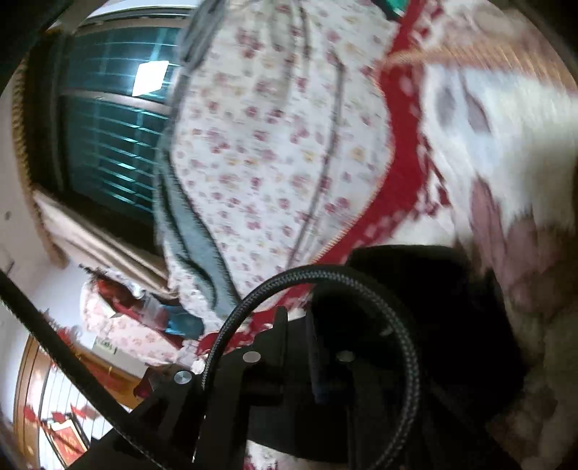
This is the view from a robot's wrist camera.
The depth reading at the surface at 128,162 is 1152 mm.
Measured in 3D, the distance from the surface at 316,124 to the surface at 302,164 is 84 mm.
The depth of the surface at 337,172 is 373 mm.
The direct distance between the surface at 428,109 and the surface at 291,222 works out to 373 mm.
